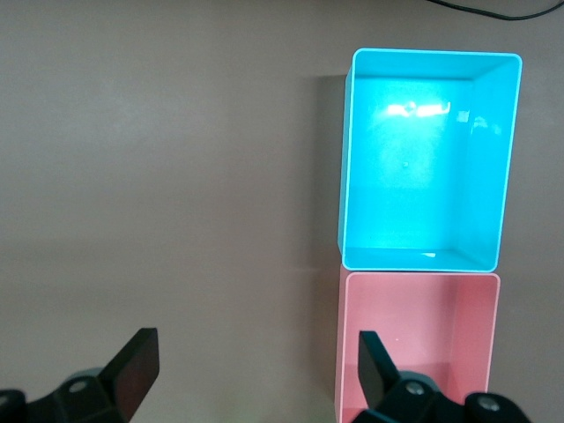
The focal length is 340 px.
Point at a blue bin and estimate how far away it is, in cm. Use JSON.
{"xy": [429, 115], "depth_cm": 58.2}
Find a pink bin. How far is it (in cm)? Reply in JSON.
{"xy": [434, 319], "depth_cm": 63.3}
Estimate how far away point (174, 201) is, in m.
0.60
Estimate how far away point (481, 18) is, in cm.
56.0
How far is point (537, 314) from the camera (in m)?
0.63
